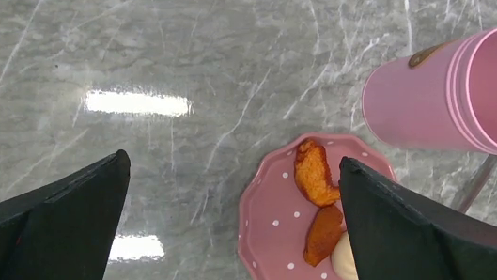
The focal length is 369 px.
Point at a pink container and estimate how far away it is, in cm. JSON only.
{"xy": [456, 93], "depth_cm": 29.4}
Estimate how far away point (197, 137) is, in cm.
38.8
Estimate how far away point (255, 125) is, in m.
0.40
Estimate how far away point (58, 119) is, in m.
0.36
